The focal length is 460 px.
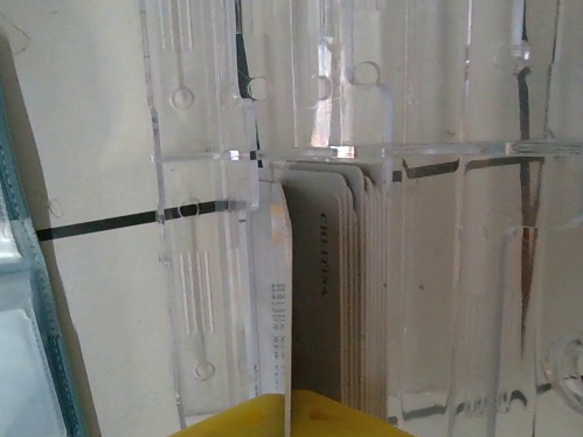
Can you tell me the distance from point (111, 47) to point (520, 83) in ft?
0.468

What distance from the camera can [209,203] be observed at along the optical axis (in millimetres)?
160

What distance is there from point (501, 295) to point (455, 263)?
0.082 feet

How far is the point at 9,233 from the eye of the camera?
0.148m

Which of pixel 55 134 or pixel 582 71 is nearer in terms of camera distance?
pixel 55 134

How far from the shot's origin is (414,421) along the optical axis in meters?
0.188

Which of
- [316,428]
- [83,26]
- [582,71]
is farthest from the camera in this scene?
[582,71]

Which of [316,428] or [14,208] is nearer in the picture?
[316,428]

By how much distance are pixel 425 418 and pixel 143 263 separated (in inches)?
5.14

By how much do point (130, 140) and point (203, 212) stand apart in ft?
0.111

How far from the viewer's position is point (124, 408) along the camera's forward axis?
16.7 centimetres

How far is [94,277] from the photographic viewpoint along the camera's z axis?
158mm

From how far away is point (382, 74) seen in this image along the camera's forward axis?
16.3cm

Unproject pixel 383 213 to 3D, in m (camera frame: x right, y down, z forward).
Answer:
(0.033, -0.002, 0.169)

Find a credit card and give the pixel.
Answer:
(277,292)

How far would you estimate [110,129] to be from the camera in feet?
0.497

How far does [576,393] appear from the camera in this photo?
0.199m

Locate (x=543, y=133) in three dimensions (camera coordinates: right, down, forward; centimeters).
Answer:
(9.4, -3.1, 17.7)
